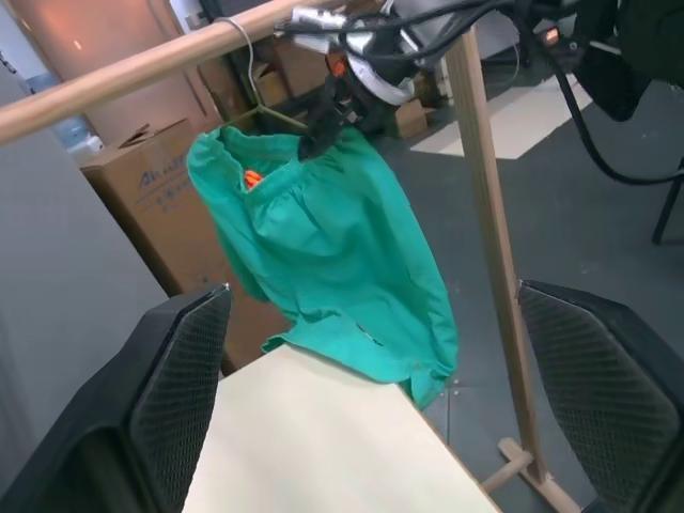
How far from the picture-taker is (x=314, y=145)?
0.398 meters

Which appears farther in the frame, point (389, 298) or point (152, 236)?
point (152, 236)

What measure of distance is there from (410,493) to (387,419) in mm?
66

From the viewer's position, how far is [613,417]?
0.232ft

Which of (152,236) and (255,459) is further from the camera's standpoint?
(152,236)

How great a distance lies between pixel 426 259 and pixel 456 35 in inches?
7.36

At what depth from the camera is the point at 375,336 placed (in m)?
0.427

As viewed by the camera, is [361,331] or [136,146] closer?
[361,331]

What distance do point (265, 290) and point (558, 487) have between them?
0.775 m

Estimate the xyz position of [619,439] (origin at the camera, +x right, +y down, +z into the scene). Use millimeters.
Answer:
(46, 30, 70)

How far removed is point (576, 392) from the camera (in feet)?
0.267

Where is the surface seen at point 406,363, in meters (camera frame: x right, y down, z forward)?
(0.059, 0.098, 0.395)

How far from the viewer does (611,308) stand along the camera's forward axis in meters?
0.078

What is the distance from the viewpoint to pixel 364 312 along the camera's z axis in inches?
17.81

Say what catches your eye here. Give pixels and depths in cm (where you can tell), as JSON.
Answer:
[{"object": "wooden rod", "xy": [128, 78]}, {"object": "teal shorts", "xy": [330, 245], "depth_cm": 45.1}]

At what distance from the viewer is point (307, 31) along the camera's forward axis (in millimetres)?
320

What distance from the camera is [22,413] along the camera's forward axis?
596mm

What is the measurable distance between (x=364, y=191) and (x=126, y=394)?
0.359 meters
